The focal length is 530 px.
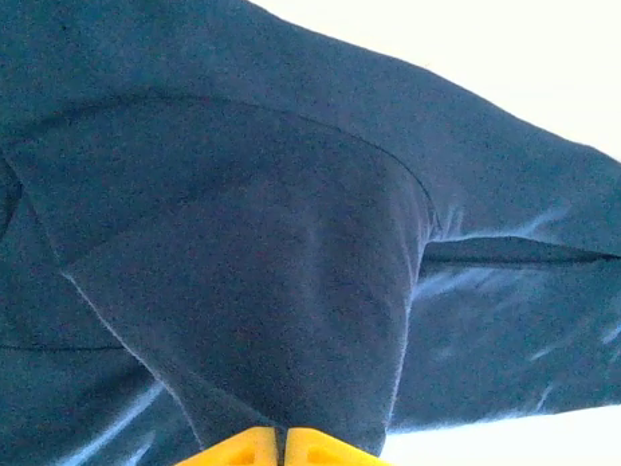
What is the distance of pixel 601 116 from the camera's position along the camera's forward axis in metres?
0.44

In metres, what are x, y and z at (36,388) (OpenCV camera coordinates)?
(-0.109, 0.062, 0.199)

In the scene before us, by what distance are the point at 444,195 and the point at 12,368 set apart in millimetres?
234

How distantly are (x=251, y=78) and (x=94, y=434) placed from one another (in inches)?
6.52

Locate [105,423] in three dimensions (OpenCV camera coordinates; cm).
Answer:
(-8.7, 8.0, 21.3)

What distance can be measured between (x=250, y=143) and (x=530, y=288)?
0.26 meters

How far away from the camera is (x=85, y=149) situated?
0.20 meters

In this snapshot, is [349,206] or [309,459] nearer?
[309,459]

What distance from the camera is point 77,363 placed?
0.21m

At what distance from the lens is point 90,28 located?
7.51 inches

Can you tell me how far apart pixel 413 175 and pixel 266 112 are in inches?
3.67

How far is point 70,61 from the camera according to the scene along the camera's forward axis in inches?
7.47

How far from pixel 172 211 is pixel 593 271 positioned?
0.36m

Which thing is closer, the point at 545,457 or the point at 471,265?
the point at 471,265

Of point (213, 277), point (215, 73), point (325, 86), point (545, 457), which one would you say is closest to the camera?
point (213, 277)

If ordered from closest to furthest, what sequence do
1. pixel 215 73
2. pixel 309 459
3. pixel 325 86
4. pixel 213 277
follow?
pixel 309 459, pixel 213 277, pixel 215 73, pixel 325 86

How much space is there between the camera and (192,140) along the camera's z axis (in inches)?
8.68

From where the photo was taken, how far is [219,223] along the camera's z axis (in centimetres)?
21.4

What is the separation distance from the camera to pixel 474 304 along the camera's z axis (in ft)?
1.19

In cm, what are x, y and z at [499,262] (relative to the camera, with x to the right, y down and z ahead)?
(13.0, 2.1, 37.2)

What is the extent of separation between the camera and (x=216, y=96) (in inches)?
8.86

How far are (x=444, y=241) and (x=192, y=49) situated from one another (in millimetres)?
197

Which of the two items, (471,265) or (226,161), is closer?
(226,161)
